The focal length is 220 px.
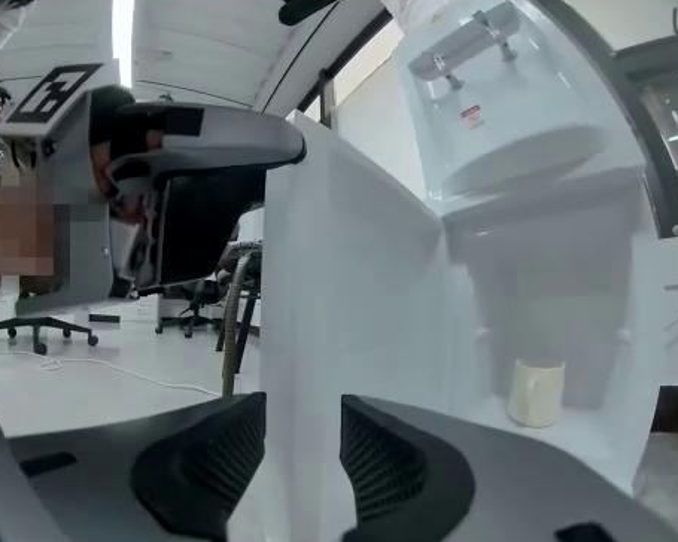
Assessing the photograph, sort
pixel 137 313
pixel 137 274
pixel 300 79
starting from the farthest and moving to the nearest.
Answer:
pixel 300 79 > pixel 137 313 > pixel 137 274

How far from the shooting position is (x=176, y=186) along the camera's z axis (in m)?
0.103

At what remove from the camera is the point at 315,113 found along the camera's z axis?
7.292 ft

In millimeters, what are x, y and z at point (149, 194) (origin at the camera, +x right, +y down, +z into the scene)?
(-99, -43, 93)

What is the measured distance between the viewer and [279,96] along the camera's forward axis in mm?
2131

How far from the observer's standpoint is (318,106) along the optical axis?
2.163 meters

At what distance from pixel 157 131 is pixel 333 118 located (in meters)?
2.209

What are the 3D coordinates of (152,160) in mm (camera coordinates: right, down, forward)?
(-86, -55, 80)

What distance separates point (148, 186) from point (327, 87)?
260.3 cm

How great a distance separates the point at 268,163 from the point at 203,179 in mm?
40

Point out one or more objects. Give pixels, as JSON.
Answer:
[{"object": "pale cup", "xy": [535, 392]}]

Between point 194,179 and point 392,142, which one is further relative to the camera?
point 392,142

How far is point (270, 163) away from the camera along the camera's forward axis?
11.1 cm

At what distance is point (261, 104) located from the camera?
90.64 inches

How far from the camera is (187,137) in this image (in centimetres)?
8.3

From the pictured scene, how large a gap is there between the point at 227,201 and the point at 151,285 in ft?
0.228

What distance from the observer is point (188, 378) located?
2.618 feet
